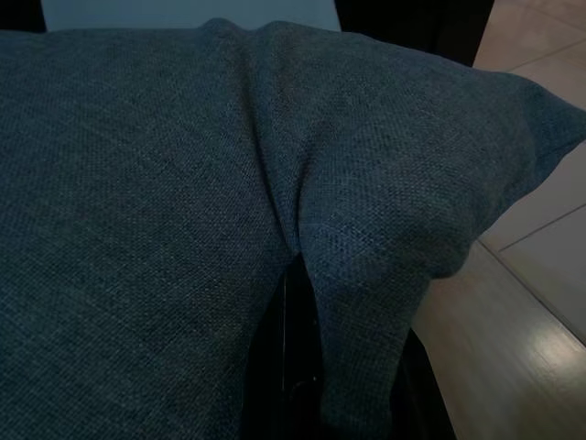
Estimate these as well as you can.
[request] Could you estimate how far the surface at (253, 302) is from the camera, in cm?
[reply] Looks like 9.2 cm.
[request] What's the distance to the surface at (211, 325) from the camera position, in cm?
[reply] Close to 8.5 cm.
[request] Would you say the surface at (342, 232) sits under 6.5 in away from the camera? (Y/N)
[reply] Y.
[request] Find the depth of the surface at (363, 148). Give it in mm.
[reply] Maybe 90 mm.
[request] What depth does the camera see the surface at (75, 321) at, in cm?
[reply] About 7.6 cm from the camera.
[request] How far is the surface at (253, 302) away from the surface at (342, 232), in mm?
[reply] It's about 32 mm.
